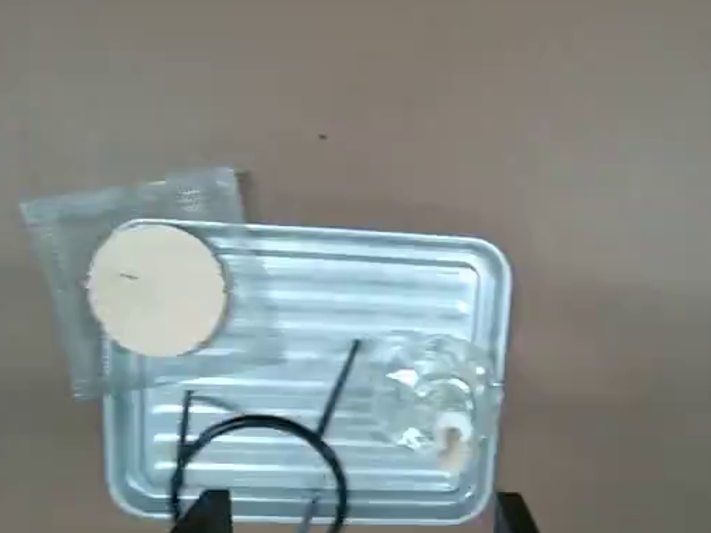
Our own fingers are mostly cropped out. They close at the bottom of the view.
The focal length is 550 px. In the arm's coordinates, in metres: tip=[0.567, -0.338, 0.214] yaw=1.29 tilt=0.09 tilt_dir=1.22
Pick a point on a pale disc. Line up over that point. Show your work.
Pale disc: at (157, 294)
Where the gripper would land: (356, 363)
Error right in the picture ≈ -0.124 m
Error up in the picture ≈ 0.048 m
Picture right, in the arm's axes = (cos(yaw), sin(yaw)) = (cos(1.29), sin(1.29)) = (0.277, 0.961)
Picture up, in the arm's axes = (-sin(yaw), cos(yaw)) = (-0.961, 0.277)
Move = error right × picture right + error up × picture up = -0.124 × (0.277, 0.961) + 0.048 × (-0.961, 0.277) = (-0.080, -0.106) m
New position = tip + move = (0.567, -0.338) + (-0.080, -0.106) = (0.487, -0.444) m
Distance to move = √((-0.080)² + (-0.106)²) = 0.133 m
Lined up to begin with (within 0.02 m)? 0.133 ≥ 0.02, so no
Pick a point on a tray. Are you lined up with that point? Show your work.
Tray: at (342, 286)
Where the gripper would land: (356, 363)
Error right in the picture ≈ -0.009 m
Error up in the picture ≈ 0.052 m
Picture right, in the arm's axes = (cos(yaw), sin(yaw)) = (cos(1.29), sin(1.29)) = (0.277, 0.961)
Picture up, in the arm's axes = (-sin(yaw), cos(yaw)) = (-0.961, 0.277)
Move = error right × picture right + error up × picture up = -0.009 × (0.277, 0.961) + 0.052 × (-0.961, 0.277) = (-0.052, 0.006) m
New position = tip + move = (0.567, -0.338) + (-0.052, 0.006) = (0.515, -0.332) m
Distance to move = √((-0.052)² + 0.006²) = 0.052 m
Lined up (within 0.02 m)? 0.052 ≥ 0.02, so no
